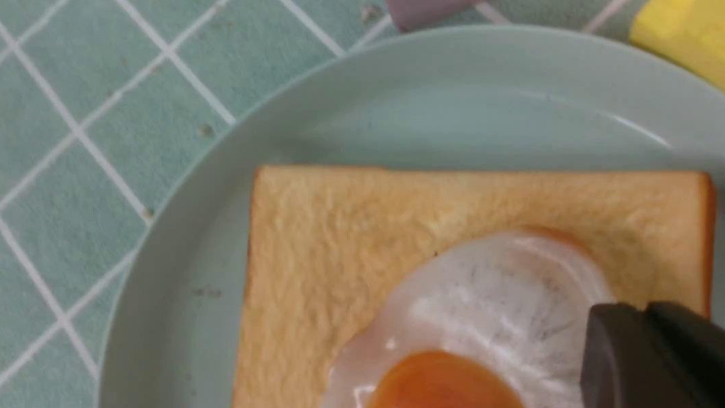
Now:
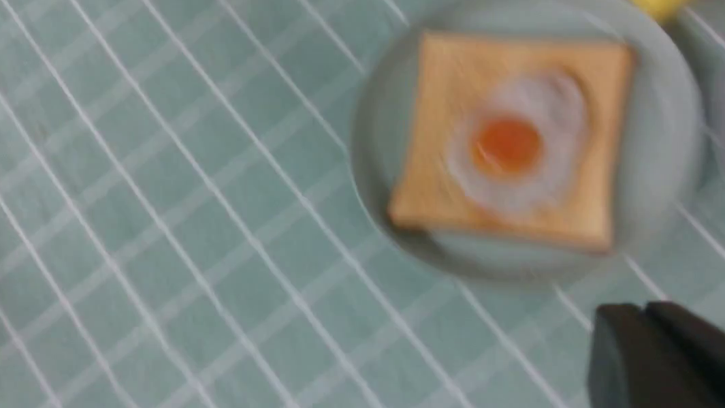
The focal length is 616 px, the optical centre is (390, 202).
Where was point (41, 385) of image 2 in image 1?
out of view
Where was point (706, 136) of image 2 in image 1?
out of view
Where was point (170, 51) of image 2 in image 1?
out of view
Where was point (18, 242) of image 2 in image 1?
out of view
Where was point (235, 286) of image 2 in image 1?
out of view
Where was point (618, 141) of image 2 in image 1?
out of view
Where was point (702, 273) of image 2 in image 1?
out of view
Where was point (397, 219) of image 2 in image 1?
out of view
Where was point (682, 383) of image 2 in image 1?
on the gripper
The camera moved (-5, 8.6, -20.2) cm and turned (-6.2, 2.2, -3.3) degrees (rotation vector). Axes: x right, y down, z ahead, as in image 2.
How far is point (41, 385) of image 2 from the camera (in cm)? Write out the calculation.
In image 1: out of view, so can't triangulate
Depth ≈ 39.4 cm
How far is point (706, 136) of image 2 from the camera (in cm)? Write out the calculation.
In image 1: out of view, so can't triangulate
Depth ≈ 34.8 cm
